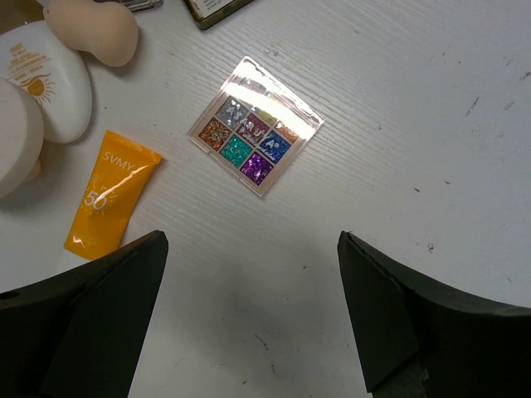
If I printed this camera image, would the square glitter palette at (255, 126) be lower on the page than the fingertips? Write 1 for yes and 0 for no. 0
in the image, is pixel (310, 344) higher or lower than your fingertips lower
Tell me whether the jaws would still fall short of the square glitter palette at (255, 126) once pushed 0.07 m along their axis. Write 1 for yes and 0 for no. 1
